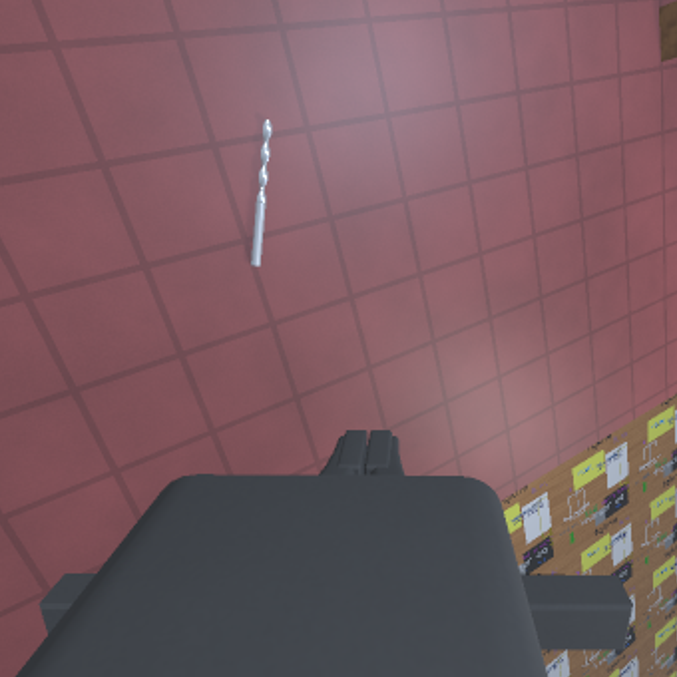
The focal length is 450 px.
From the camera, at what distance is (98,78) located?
15.5cm

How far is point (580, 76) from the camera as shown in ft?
0.672

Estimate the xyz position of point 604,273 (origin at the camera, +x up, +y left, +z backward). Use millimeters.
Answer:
(39, -160, -245)

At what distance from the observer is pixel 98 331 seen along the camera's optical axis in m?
0.176

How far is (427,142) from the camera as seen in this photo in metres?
0.191

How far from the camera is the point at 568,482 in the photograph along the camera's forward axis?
1.245 meters

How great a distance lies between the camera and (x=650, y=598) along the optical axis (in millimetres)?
1569

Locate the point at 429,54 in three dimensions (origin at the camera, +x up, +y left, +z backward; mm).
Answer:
(121, -40, -181)

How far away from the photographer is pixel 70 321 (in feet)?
0.567

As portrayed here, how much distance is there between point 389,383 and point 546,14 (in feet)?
0.628

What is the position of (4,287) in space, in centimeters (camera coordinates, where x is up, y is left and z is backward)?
(1.8, 10.3, -16.5)

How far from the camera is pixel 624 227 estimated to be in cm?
24.1

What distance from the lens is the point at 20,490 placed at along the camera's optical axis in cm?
18.4
